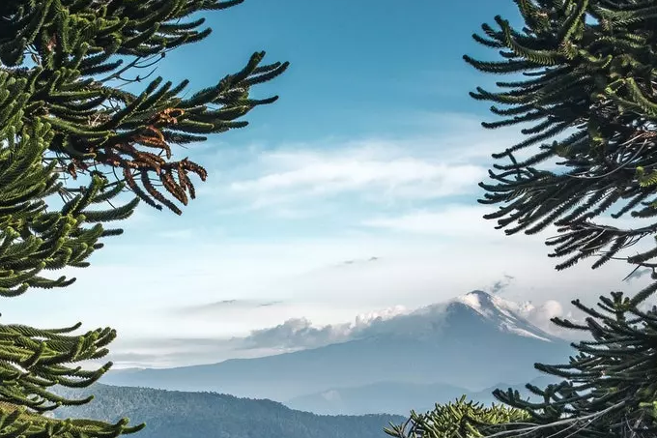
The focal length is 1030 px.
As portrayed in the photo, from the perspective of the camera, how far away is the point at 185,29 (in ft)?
49.4

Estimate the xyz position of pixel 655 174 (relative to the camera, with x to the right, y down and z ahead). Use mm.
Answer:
(3953, -519, 12649)

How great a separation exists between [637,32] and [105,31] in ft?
23.4

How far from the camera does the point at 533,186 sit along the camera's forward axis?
1493cm

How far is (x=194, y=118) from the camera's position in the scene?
48.1 feet

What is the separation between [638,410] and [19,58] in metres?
10.7

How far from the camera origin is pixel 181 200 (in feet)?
53.1

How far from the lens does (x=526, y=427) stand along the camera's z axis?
56.5ft

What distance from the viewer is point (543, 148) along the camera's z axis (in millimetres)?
14797

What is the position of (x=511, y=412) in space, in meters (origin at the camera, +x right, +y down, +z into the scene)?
(4.88, 5.17, 27.21)

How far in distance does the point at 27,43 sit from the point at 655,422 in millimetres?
11537

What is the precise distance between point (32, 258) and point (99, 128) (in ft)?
10.5

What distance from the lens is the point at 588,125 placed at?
47.3 ft

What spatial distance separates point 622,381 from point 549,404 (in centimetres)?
210

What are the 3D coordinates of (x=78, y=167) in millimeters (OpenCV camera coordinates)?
(-3443, -692, 14170)

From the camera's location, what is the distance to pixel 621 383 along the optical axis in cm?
1581

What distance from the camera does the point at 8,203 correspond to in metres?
11.0

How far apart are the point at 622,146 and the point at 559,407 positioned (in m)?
5.26
